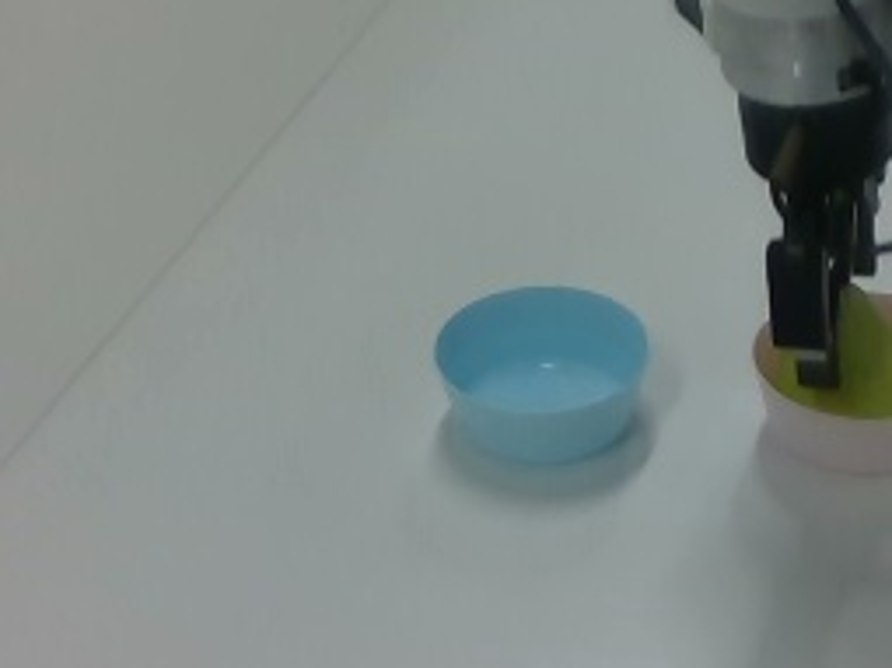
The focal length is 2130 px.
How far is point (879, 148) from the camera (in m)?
1.000
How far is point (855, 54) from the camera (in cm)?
95.3
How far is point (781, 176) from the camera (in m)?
1.007
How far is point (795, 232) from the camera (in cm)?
101.6
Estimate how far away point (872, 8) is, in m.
0.943
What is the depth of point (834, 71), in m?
0.955
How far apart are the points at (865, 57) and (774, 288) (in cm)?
11.9
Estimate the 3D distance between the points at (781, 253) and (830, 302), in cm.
5.0
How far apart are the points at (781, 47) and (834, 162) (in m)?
0.072
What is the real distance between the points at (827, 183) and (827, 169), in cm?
0.8
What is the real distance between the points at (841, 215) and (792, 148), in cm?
5.9
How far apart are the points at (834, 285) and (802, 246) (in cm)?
4.0
